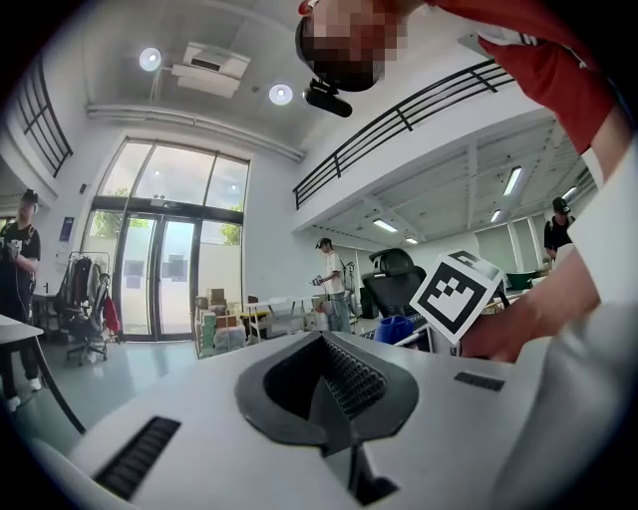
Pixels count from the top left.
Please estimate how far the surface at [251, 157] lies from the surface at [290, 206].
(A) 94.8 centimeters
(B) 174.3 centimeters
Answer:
(B) 174.3 centimeters
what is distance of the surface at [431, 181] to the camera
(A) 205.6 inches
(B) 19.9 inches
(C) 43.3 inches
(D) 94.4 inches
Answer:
(D) 94.4 inches
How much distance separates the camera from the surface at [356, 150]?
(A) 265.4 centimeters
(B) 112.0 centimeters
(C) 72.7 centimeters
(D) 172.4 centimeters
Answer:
(A) 265.4 centimeters
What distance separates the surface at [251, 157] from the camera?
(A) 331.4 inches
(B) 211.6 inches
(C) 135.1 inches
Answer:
(C) 135.1 inches
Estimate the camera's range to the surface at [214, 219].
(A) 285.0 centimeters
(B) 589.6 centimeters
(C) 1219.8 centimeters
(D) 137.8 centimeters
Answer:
(A) 285.0 centimeters
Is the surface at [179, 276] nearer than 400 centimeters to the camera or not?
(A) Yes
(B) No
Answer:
(A) Yes
